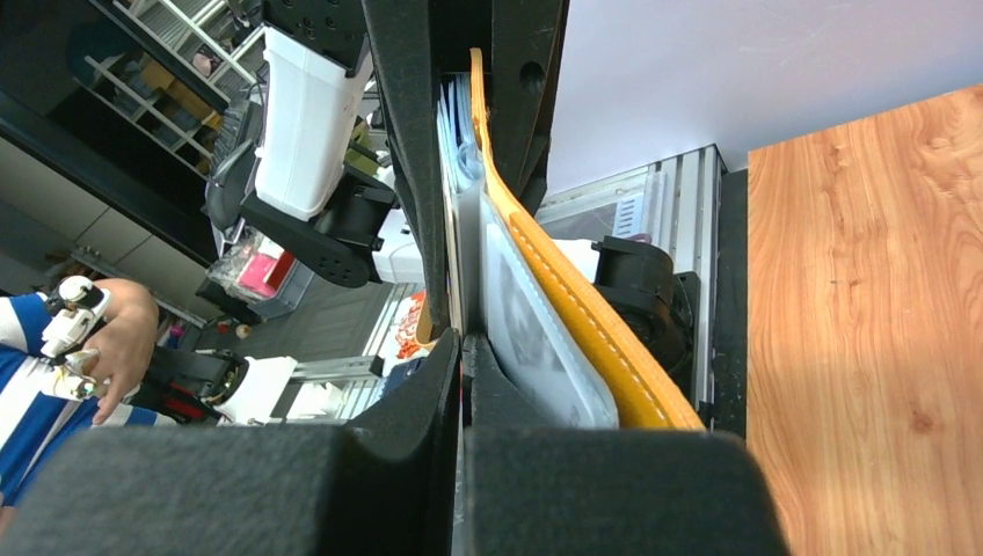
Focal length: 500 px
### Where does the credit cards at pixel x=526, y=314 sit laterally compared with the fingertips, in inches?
0.6 inches right

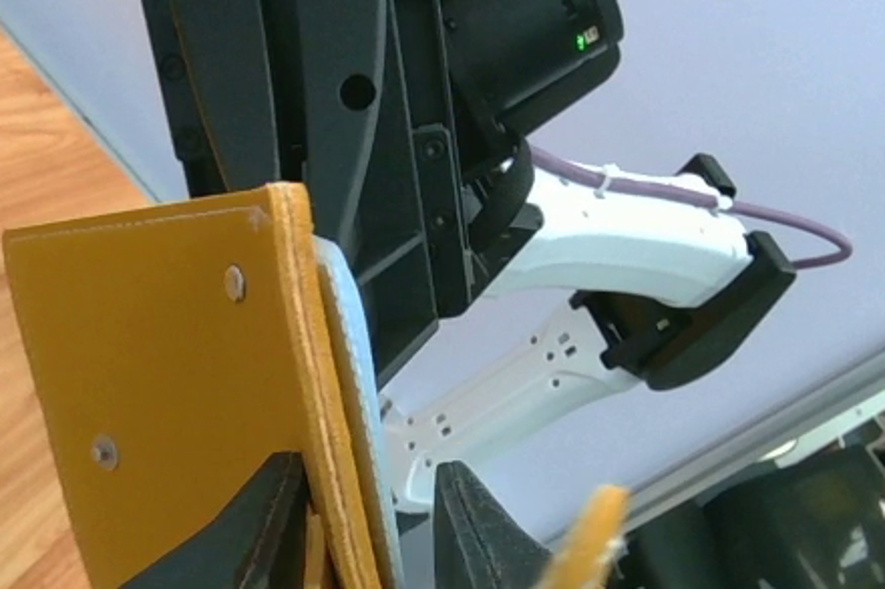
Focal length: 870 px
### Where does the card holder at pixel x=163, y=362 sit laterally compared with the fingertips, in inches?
1.4 inches left

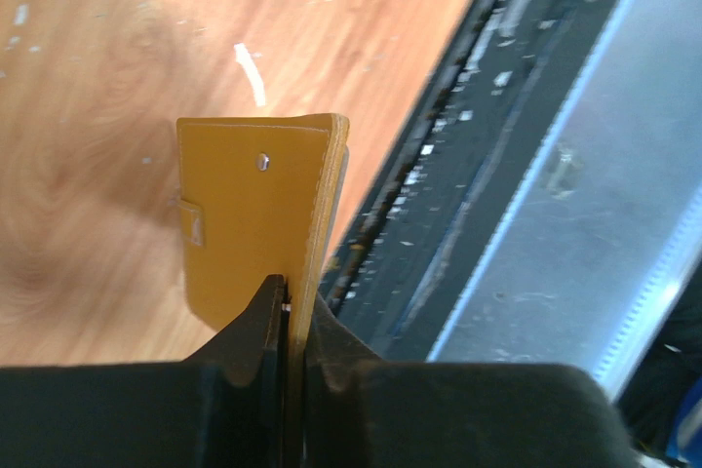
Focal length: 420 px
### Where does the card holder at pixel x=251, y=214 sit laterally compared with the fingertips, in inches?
0.6 inches left

